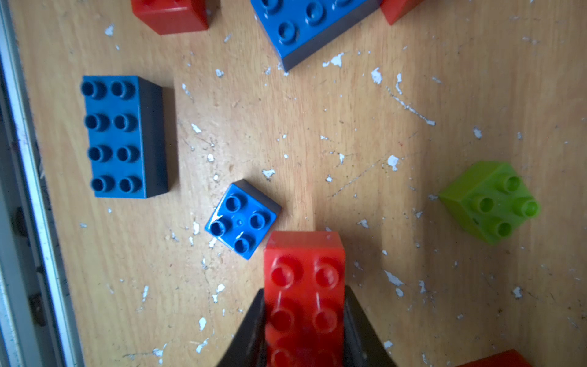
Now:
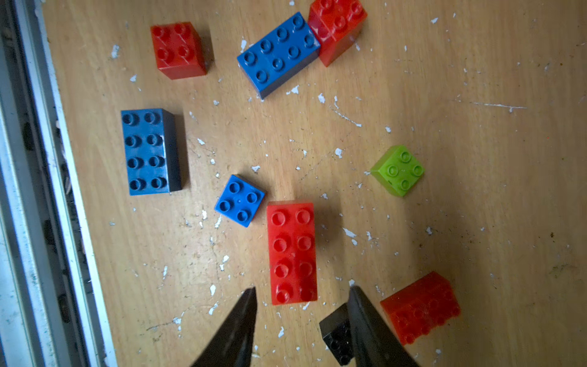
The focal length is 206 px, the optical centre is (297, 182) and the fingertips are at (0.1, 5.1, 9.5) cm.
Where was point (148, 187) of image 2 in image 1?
[117, 189]
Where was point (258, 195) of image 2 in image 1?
[267, 218]
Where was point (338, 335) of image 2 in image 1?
out of view
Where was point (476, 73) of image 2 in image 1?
out of view
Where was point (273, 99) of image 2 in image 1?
[302, 73]
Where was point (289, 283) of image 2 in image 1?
out of view
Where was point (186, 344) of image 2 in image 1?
out of view
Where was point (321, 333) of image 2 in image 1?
out of view
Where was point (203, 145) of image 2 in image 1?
[198, 134]
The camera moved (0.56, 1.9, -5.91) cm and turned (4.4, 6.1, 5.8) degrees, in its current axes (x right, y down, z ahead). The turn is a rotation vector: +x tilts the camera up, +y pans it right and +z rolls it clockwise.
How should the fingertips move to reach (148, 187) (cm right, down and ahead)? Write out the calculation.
In image 1: (117, 189)
Lens distortion: small
With the camera's turn undone = (117, 189) rotated by (-4.4, -6.1, -5.8) degrees = (75, 228)
Shift in x = 75 - 148 = -73 px
Pixels from centre = 75 - 297 = -222 px
Depth = (focal length * move right - pixels from centre * move ahead) / shift = (206 * 0.56 - (-222) * (-5.91)) / (-73) = (115.36 - 1312.02) / (-73) = -1196.66 / (-73) = 16.4 cm
Right of the camera = (x - centre x) * depth / focal length = (148 - 297) * 16.4 / 206 = -11.9 cm
Down from the camera = (y - centre y) * depth / focal length = (187 - 182) * 16.4 / 206 = 0.4 cm
Offset = (right, down, depth) - fingertips = (-11.9, 0.4, 16.4) - (0.1, 5.1, 9.5) = (-12.0, -4.7, 6.9) cm
Between the fingers? no
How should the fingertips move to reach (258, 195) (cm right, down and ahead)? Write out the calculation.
In image 1: (267, 218)
Lens distortion: small
With the camera's turn undone = (267, 218) rotated by (-4.4, -6.1, -5.8) degrees = (248, 240)
Shift in y = 240 - 195 = 45 px
Pixels from centre = 240 - 182 = 58 px
Depth = (focal length * move down - pixels from centre * move ahead) / shift = (206 * 1.9 - 58 * (-5.91)) / 45 = (391.4 - (-342.78)) / 45 = 734.18 / 45 = 16.3 cm
Right of the camera = (x - centre x) * depth / focal length = (258 - 297) * 16.3 / 206 = -3.1 cm
Down from the camera = (y - centre y) * depth / focal length = (195 - 182) * 16.3 / 206 = 1.0 cm
Offset = (right, down, depth) - fingertips = (-3.1, 1.0, 16.3) - (0.1, 5.1, 9.5) = (-3.2, -4.1, 6.8) cm
Between the fingers? no
